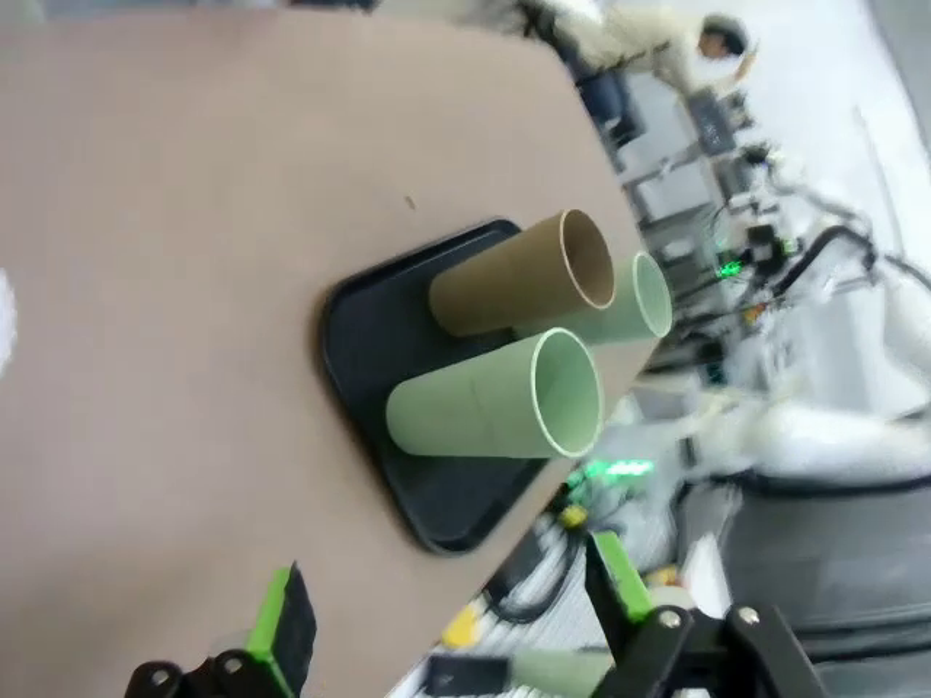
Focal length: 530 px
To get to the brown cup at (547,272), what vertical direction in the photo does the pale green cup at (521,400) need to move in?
Up.
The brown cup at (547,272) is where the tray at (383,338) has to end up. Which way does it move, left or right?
Right.
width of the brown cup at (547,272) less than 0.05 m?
No.
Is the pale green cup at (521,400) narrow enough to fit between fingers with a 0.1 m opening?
Yes.
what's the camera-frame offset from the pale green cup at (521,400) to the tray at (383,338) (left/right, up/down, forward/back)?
0.101 m to the left; 0.043 m up; 0.103 m forward.
